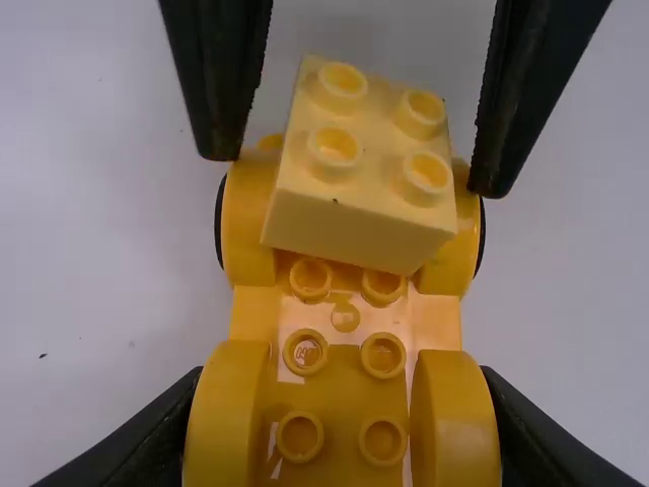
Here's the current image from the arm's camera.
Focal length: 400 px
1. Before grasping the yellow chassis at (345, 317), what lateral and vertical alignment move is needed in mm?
Right: 2 mm; up: 20 mm
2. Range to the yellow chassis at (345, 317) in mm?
87 mm
